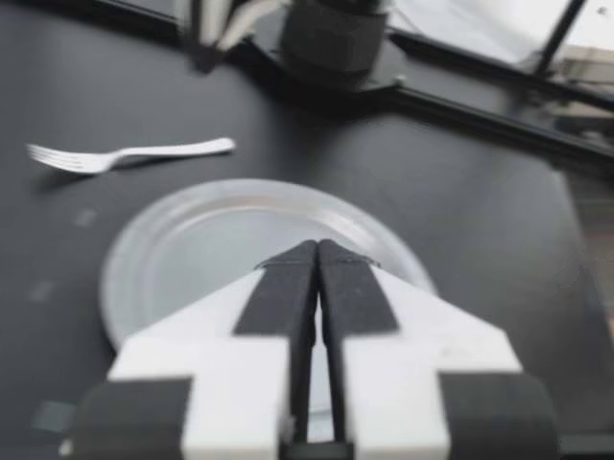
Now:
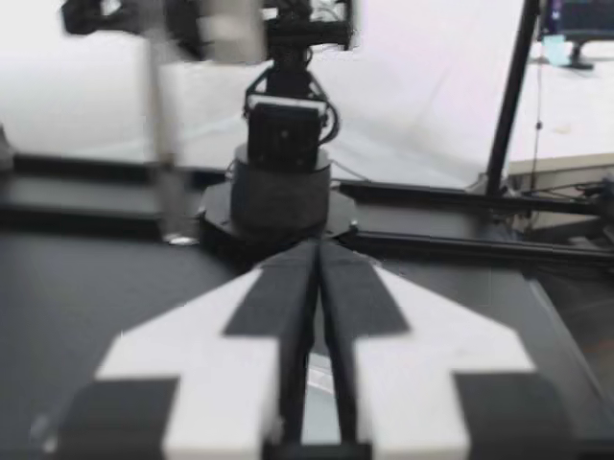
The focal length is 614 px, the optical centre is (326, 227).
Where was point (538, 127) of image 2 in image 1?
[600, 12]
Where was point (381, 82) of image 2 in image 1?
out of view
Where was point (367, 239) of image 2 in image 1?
[407, 96]
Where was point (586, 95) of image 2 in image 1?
out of view
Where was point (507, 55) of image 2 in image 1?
out of view
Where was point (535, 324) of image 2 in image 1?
[548, 214]
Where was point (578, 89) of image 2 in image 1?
out of view
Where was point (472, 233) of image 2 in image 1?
[507, 110]
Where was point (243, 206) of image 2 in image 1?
[293, 37]
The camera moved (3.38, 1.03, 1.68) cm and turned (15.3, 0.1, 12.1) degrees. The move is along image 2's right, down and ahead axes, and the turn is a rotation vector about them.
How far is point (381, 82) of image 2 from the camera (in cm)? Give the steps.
In image 1: out of view, so can't triangulate
Estimated depth ~ 93.2 cm
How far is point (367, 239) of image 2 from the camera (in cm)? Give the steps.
In image 1: (407, 96)
Lens distortion: small
With the camera's turn undone = (407, 96) rotated by (-15.3, -0.1, -12.1) degrees = (393, 247)
Disparity in x = 393 - 367 = 26 px
Pixels from centre = 393 - 326 = 67 px
Depth = (focal length * move right - pixels from centre * move ahead) / disparity = (614 * 3.38 - 67 * 1.68) / 26 = (2075.32 - 112.56) / 26 = 1962.76 / 26 = 75.5 cm
